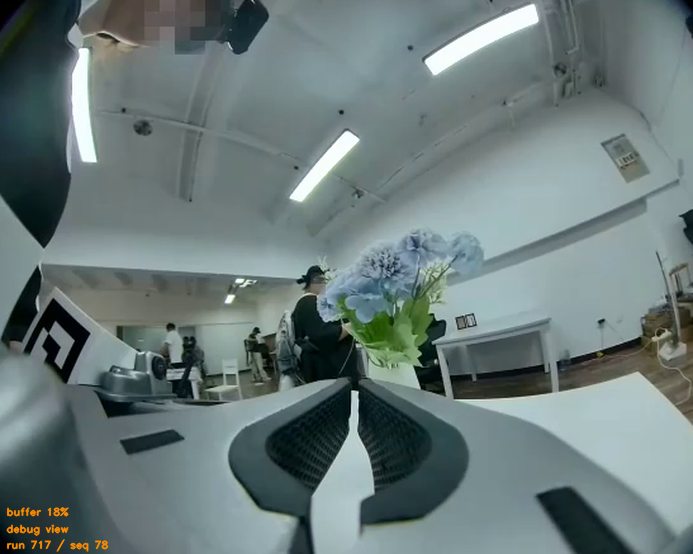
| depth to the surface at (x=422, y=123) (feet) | 6.6 |
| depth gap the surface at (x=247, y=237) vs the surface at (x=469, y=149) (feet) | 3.3 |
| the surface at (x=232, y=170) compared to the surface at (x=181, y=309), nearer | surface at (x=232, y=170) |
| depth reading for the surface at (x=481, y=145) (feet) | 6.4 |
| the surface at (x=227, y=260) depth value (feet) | 9.1 |
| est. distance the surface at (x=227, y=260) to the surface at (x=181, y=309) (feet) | 12.7 |
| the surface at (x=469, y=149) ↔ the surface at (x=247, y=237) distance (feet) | 12.1 |
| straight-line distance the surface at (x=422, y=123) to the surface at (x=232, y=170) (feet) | 8.8 |
